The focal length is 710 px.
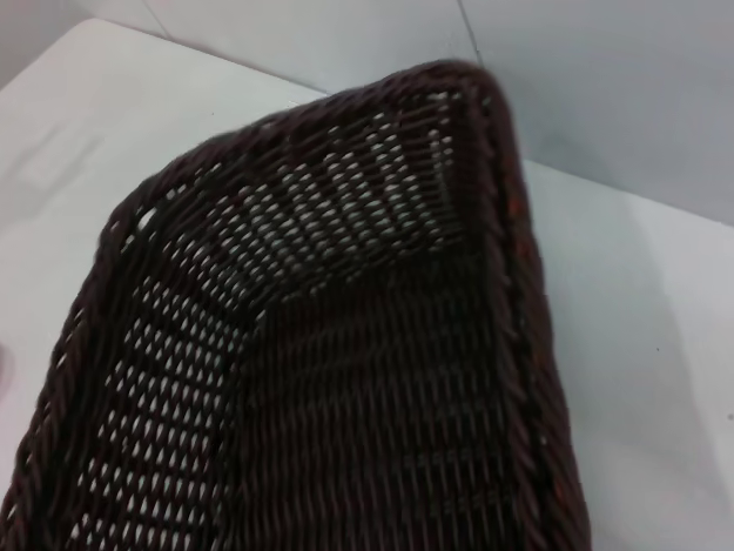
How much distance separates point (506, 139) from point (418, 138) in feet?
0.205

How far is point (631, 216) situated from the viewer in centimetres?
33.7

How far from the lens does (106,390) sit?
0.976 feet

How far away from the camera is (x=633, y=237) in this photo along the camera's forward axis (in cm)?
33.0

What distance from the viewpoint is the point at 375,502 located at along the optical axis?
29.4 cm

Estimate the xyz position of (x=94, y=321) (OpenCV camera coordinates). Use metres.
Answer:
(-0.113, 0.019, 0.297)

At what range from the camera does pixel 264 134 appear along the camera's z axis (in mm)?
315

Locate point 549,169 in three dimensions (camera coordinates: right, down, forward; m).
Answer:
(0.096, -0.056, 0.375)

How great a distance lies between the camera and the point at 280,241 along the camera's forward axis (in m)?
0.357

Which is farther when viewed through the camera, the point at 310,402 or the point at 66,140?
the point at 66,140

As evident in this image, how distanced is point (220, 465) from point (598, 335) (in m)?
0.181

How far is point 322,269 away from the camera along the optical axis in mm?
373

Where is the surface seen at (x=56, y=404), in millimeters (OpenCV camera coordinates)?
(-118, 49, 274)

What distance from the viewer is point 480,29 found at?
0.325 meters

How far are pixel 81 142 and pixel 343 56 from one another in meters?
0.278

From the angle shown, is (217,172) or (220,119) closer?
(217,172)

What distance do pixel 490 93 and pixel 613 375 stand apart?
12.5 cm

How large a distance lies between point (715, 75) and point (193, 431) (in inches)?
10.28

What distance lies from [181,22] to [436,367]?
15.99 inches

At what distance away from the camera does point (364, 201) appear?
34.1 centimetres
